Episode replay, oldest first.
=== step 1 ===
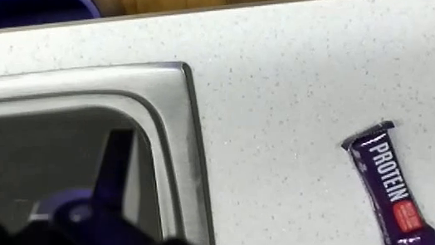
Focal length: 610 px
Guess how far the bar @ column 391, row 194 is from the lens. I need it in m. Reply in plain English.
0.574 m from the camera.

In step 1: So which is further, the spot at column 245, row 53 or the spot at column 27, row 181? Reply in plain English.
I'd go with the spot at column 27, row 181.

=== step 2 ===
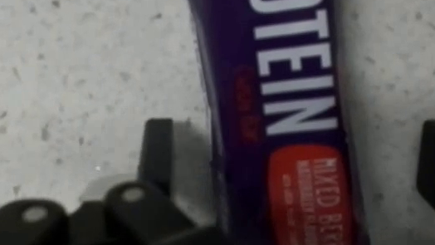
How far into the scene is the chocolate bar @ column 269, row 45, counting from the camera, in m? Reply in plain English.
I'd estimate 0.143 m.

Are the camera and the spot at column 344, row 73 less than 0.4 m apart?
yes

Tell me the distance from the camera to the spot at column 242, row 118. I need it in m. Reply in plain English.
The spot at column 242, row 118 sits about 0.149 m away.

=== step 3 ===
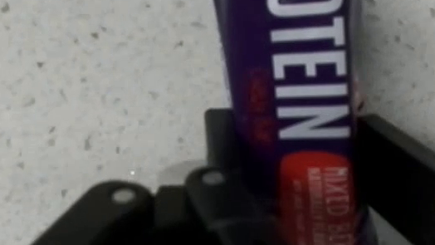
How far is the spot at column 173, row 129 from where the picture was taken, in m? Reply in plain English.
0.202 m, roughly.

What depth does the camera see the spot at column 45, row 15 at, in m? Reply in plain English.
Somewhere near 0.194 m.

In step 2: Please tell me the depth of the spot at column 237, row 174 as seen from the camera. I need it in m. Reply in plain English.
The camera is 0.154 m from the spot at column 237, row 174.

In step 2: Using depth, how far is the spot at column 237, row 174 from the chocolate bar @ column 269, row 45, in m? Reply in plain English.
They're about 0.034 m apart.

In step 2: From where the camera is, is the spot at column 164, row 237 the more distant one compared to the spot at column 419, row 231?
no

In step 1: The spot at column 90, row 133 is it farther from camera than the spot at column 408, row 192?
yes

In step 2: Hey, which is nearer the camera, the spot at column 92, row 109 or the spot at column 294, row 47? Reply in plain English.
The spot at column 294, row 47 is nearer.

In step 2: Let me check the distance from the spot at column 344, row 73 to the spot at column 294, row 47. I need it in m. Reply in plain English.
My estimate is 0.026 m.

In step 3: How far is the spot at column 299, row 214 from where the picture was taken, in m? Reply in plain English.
About 0.149 m from the camera.

